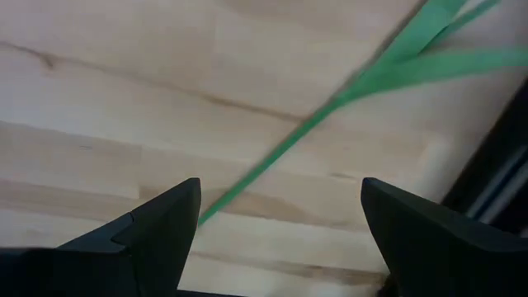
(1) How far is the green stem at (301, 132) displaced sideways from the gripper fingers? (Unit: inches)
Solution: Estimate: 0.6 in to the right.
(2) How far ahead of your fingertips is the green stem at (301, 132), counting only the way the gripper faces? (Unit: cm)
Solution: That'd be 6.8 cm.
